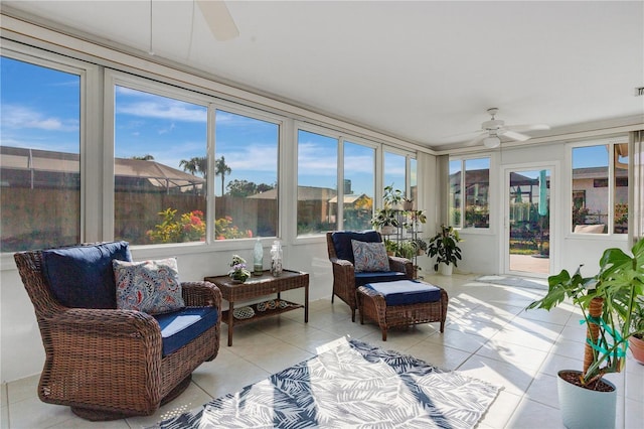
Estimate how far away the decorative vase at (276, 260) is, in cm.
363.1
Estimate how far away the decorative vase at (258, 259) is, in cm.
360.5
